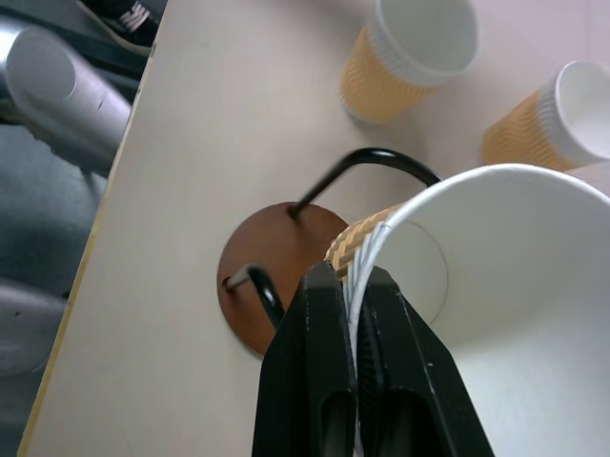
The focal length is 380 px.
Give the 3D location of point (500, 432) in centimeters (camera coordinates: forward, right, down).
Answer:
(10.5, 5.7, 5.8)

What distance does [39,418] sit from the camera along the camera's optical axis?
20.4cm

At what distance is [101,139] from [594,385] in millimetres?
447

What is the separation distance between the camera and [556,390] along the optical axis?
0.345 ft

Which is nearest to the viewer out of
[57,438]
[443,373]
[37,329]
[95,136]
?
[443,373]

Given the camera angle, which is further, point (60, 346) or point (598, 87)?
point (598, 87)

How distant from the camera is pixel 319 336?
0.06m

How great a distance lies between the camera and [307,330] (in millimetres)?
63

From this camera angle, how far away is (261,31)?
11.30 inches

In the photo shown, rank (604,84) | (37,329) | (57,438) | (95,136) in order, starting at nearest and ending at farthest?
(57,438), (604,84), (37,329), (95,136)

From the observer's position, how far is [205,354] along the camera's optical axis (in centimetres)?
23.2

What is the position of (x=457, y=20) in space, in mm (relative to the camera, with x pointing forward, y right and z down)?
(241, 102, -135)

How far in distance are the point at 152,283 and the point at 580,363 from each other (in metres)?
0.21

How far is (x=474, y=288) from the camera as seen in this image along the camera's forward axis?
132mm

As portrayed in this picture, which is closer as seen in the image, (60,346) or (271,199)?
(60,346)

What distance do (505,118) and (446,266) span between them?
21.6 centimetres

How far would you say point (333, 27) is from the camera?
306 mm

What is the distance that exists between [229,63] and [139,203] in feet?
0.40

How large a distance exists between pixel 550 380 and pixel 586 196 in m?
0.06

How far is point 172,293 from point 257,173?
9.8cm

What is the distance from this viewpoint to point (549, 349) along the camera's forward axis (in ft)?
0.36

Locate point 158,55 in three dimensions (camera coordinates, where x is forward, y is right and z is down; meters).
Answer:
(0.261, -0.099, -0.122)

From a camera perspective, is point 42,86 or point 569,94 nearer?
point 569,94
